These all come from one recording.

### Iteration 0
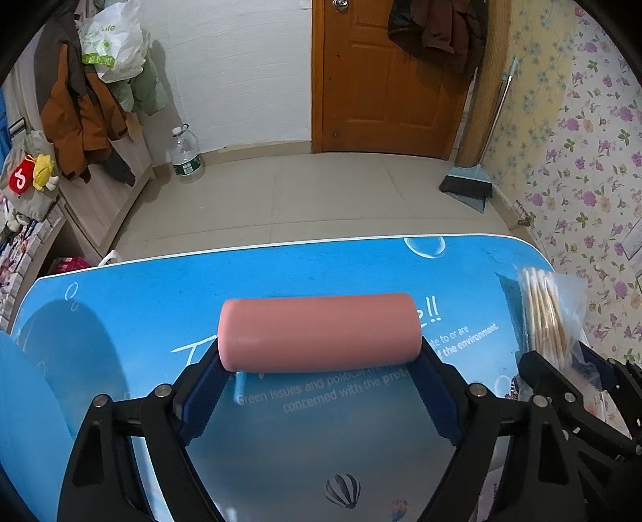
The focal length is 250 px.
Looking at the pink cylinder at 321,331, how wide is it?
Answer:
Approx. 1.2 inches

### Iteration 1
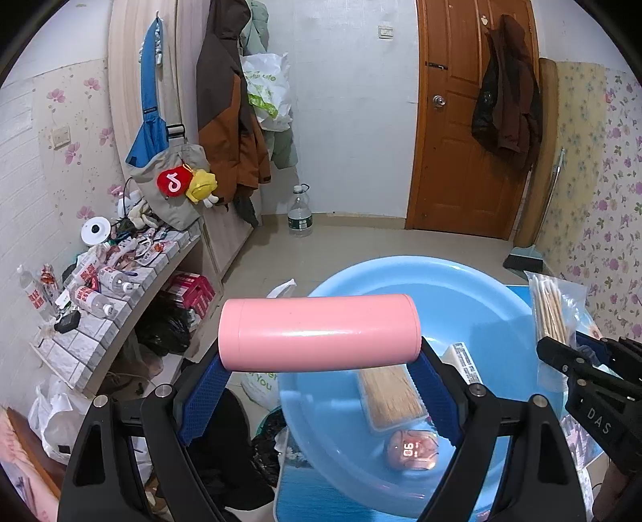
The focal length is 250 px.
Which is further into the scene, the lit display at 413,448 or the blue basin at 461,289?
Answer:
The blue basin
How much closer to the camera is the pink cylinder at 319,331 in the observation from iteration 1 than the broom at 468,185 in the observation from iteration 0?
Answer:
37.8 inches
